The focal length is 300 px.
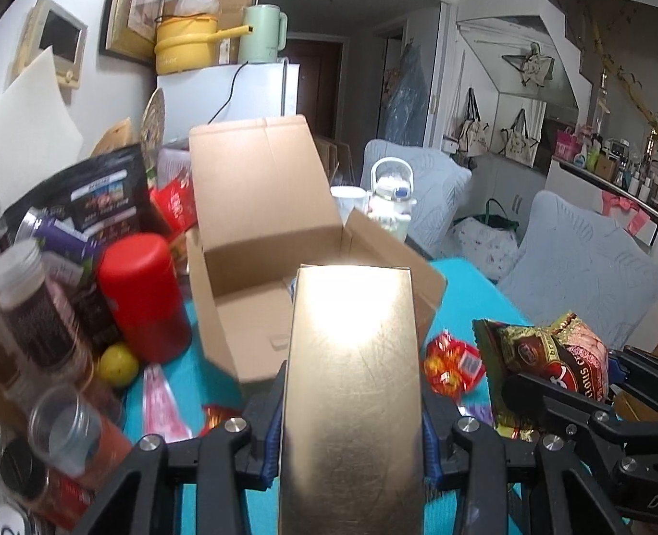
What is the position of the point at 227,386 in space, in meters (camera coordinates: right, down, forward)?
(-0.127, 0.142, 0.325)

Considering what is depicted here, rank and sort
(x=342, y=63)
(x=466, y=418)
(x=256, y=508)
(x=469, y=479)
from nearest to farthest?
(x=469, y=479), (x=466, y=418), (x=256, y=508), (x=342, y=63)

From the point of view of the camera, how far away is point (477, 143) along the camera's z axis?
6.229 ft

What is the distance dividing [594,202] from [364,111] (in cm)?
266.9

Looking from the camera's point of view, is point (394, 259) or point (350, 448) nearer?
point (350, 448)

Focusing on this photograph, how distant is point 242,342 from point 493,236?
1769 millimetres

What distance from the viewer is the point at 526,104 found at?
6.086ft

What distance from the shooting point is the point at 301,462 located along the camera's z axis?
0.074 m

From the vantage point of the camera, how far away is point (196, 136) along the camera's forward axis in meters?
0.454

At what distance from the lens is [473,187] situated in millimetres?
2125

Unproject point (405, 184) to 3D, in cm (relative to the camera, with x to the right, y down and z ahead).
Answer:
(15.7, -17.5, 58.8)

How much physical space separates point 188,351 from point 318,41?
4060 mm

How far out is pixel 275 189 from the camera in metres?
0.471

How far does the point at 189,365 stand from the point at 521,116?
2.813 meters

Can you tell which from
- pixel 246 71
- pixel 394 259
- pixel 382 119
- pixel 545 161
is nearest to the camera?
pixel 394 259

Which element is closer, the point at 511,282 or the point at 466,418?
the point at 466,418

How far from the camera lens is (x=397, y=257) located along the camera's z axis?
0.392 m

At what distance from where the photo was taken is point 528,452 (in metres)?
0.058

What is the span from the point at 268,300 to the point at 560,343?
1.329 feet

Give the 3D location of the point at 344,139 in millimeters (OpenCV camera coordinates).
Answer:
(185, -1668, 3590)

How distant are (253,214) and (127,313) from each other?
9.44 inches

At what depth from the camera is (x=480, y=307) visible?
461 millimetres

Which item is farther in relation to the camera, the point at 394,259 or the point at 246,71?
the point at 246,71
